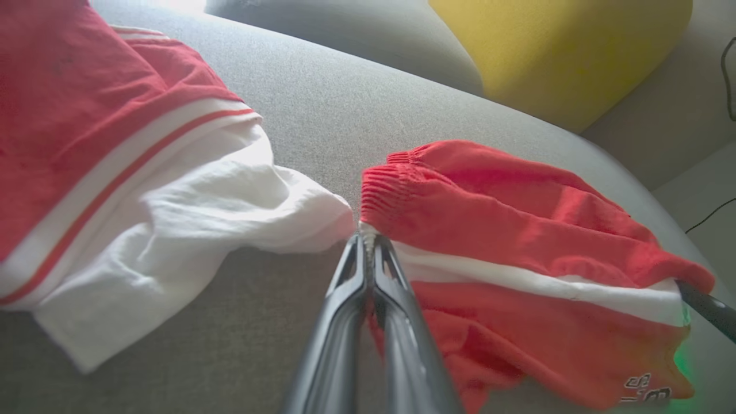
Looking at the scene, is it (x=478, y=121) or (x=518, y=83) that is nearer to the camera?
(x=478, y=121)

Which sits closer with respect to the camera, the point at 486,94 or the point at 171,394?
the point at 171,394

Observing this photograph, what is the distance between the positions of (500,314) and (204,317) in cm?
14.3

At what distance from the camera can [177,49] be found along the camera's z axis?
171 millimetres

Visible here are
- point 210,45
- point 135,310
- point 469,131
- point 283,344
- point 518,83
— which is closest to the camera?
point 135,310

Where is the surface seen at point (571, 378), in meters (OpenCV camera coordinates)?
(0.115, 0.102, 0.151)

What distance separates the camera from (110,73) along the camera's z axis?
134 mm

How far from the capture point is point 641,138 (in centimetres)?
62.7

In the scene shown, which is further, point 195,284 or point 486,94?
point 486,94

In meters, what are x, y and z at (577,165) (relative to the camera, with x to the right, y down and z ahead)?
(0.291, -0.043, 0.380)

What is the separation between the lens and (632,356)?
16.8cm

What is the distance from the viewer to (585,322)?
0.162 meters

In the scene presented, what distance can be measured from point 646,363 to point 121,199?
0.307 meters

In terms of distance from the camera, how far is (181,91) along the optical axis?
0.457 ft

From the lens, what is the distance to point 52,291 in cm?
8.5

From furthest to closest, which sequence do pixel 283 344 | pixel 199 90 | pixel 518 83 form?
1. pixel 518 83
2. pixel 199 90
3. pixel 283 344

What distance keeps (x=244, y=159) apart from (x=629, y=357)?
258mm

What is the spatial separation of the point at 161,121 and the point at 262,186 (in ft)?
0.185

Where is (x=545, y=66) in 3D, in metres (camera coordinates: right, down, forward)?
(0.373, -0.272, 0.574)

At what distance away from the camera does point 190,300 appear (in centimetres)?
10.6

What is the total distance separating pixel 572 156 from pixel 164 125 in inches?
18.68

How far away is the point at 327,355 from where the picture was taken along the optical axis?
0.197ft
